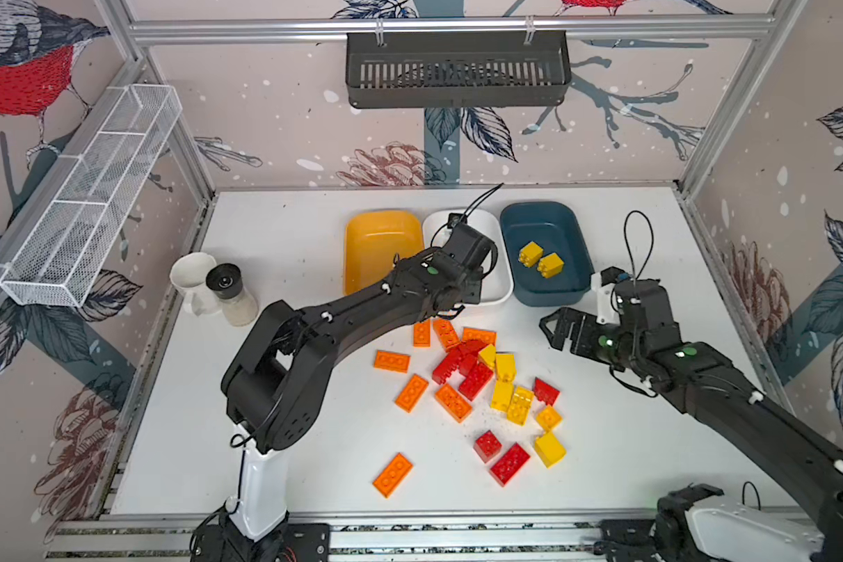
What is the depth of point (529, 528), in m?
0.78
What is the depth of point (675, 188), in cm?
125.5
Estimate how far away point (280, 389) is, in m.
0.50
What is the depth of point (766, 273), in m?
0.99
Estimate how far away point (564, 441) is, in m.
0.84
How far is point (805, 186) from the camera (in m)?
0.90
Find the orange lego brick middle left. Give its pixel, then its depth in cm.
(411, 391), 90.2 cm
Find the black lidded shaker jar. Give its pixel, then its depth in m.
(225, 278), 0.930 m
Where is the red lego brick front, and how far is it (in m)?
(503, 469), 0.814 m
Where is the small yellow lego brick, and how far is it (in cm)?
(549, 417), 86.9 cm
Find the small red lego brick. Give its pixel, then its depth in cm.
(486, 445), 81.2 cm
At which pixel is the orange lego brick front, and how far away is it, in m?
(396, 469), 0.816 m
